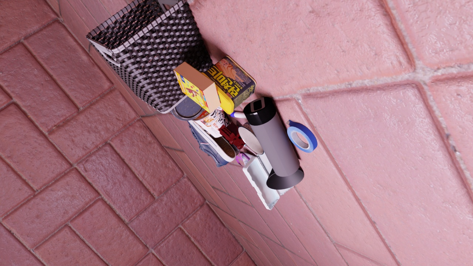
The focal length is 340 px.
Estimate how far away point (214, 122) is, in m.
1.19
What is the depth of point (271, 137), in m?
0.93
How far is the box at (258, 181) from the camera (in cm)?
114.4
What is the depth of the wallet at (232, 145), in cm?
141.8
